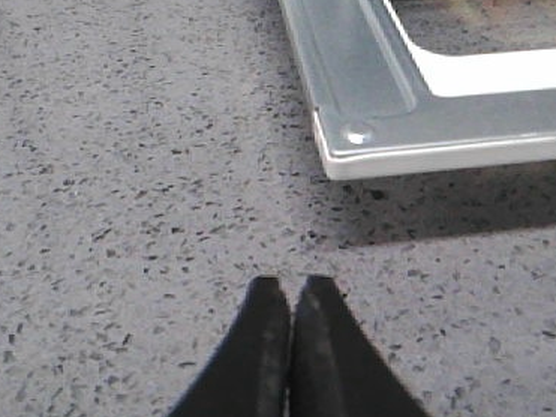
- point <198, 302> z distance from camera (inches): 7
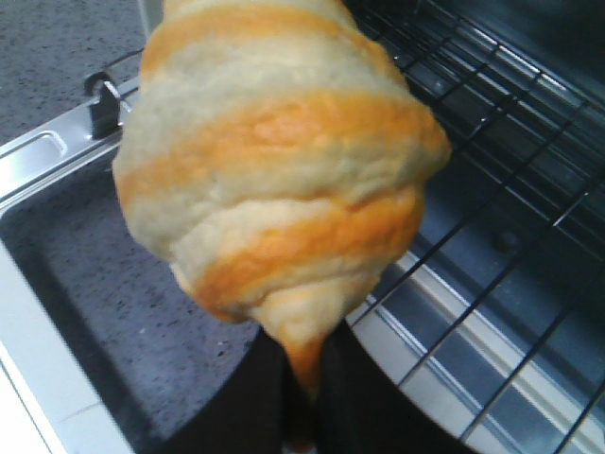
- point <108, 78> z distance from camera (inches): 10
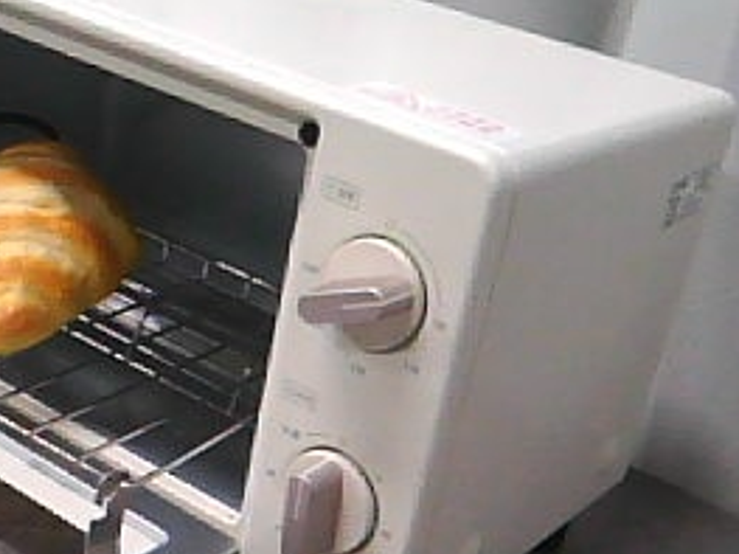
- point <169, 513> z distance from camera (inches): 20
